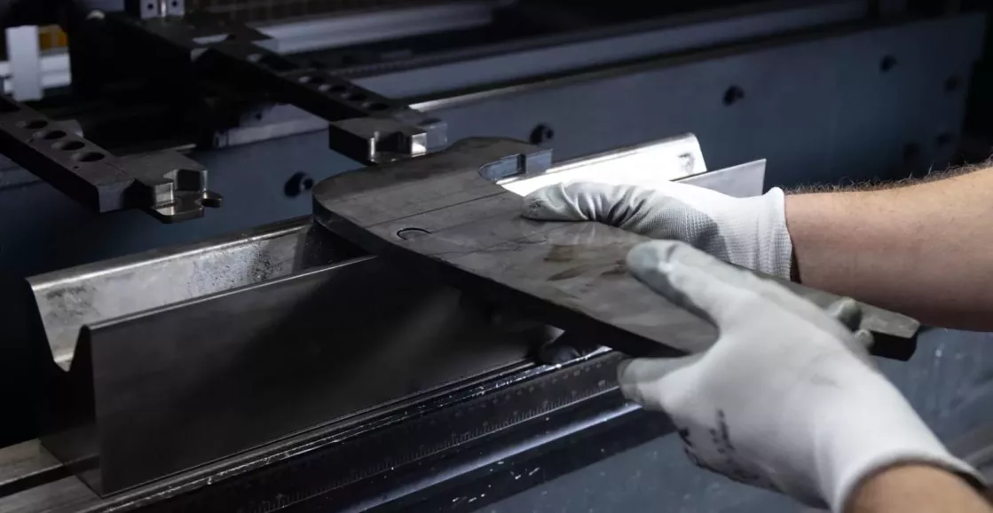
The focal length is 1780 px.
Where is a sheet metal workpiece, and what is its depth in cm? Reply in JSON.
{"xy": [527, 252], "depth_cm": 104.5}
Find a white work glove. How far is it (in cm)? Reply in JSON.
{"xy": [678, 217], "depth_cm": 115.1}
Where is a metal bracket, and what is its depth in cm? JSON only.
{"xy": [276, 79], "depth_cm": 133.7}
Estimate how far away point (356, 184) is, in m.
1.158
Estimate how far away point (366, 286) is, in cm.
109.4
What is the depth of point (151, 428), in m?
1.037
